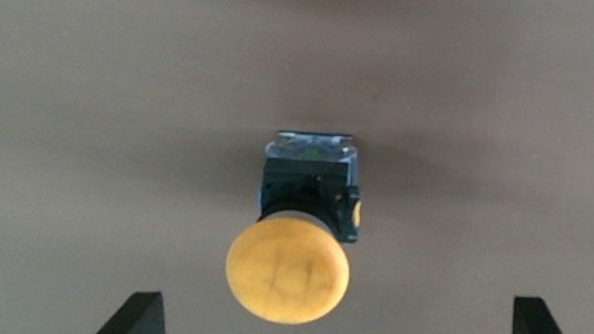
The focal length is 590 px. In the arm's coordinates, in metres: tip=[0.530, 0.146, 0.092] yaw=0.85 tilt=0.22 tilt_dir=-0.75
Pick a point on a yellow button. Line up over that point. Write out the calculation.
Yellow button: at (285, 262)
Going straight down, the gripper lands at: (349, 257)
Error right in the image ≈ -0.019 m
Error up in the image ≈ 0.002 m
Image right, in the arm's axes = (cos(yaw), sin(yaw)) = (cos(0.85), sin(0.85)) = (0.660, 0.751)
Image up, in the arm's axes = (-sin(yaw), cos(yaw)) = (-0.751, 0.660)
Move = error right · image right + error up · image up = -0.019 · (0.660, 0.751) + 0.002 · (-0.751, 0.660) = (-0.014, -0.013) m
Goal = tip + move = (0.530, 0.146) + (-0.014, -0.013) = (0.516, 0.133) m
Distance to move = √((-0.014)² + (-0.013)²) = 0.019 m
Lined up before moving (within 0.02 m)? 0.019 < 0.02, so yes
